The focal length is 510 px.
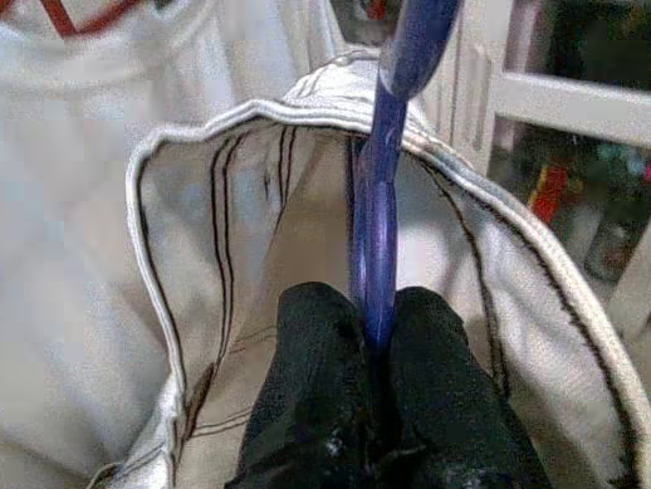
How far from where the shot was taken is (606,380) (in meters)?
0.077

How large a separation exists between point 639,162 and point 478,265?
0.758 metres

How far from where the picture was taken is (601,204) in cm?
84.4

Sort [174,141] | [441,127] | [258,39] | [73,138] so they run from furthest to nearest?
[441,127] > [258,39] > [73,138] > [174,141]

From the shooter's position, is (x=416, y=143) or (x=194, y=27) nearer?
(x=416, y=143)

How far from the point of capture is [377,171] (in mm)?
85

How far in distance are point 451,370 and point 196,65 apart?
28.0 centimetres

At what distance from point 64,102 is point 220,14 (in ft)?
0.411

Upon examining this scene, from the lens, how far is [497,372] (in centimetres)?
10.7

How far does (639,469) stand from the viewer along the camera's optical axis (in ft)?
0.240

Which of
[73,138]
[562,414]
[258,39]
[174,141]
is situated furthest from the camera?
[258,39]

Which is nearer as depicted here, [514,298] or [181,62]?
[514,298]

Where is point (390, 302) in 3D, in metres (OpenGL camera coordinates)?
(0.011, -0.010, -0.085)

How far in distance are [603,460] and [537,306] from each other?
0.086ft

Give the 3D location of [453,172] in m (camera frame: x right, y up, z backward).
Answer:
(0.022, 0.012, -0.088)

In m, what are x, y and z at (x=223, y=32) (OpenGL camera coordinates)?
(-0.064, 0.132, -0.319)

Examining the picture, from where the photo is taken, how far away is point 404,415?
64mm

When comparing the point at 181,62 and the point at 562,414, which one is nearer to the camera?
the point at 562,414

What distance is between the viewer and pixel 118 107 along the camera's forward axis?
0.257 meters

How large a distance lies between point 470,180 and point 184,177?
0.245 ft

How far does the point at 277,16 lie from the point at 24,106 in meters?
0.210

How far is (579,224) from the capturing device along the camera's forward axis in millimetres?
902

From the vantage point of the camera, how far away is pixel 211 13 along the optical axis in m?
0.304
